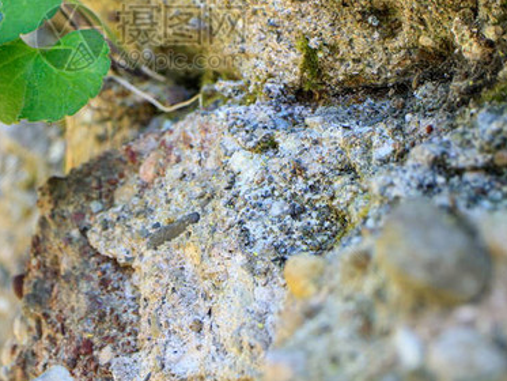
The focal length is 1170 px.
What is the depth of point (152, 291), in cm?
27.1
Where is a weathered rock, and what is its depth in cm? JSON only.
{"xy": [432, 255], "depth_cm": 20.6}
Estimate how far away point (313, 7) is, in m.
0.285
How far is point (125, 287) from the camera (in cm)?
27.5
